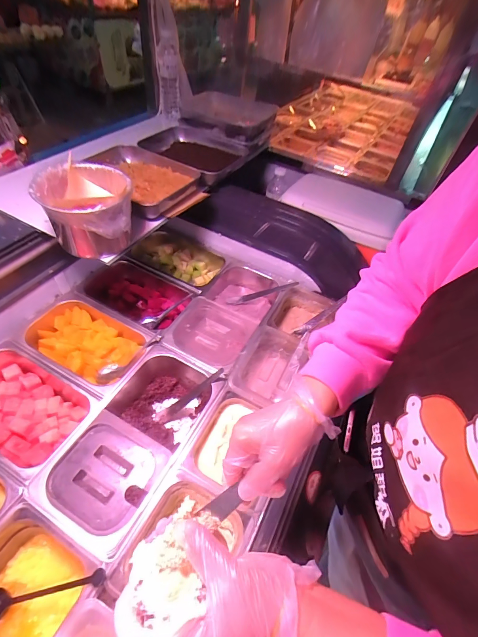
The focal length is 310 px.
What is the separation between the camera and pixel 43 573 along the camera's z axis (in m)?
0.469

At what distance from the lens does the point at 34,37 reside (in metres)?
1.724

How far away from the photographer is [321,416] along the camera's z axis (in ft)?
1.029

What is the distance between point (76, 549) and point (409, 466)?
0.462m

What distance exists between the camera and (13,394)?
599 millimetres

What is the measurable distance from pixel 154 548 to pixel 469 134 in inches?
42.66

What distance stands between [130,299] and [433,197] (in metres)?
0.673

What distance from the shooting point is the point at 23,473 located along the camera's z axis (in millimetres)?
489

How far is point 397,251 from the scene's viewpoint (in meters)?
0.386

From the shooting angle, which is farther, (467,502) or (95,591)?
(95,591)

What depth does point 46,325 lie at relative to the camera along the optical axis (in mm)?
687

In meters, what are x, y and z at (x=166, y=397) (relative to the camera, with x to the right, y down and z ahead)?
(-0.159, 0.172, 0.684)

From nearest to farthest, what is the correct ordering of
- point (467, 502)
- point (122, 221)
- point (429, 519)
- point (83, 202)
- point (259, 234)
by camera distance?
1. point (467, 502)
2. point (429, 519)
3. point (83, 202)
4. point (122, 221)
5. point (259, 234)

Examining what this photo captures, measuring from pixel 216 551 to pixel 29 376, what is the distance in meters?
0.525

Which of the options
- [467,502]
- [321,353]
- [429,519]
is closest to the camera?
[467,502]

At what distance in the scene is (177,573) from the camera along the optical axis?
0.296 m

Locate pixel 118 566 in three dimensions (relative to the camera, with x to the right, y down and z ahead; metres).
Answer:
(-0.166, 0.340, 0.430)

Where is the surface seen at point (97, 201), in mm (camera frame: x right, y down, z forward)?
(-223, -183, 493)

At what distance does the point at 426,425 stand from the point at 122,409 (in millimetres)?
554

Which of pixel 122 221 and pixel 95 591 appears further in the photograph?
pixel 122 221

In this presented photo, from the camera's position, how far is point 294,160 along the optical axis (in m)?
1.035

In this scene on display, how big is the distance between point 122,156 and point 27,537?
75.9cm

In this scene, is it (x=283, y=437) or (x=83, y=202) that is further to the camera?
(x=83, y=202)
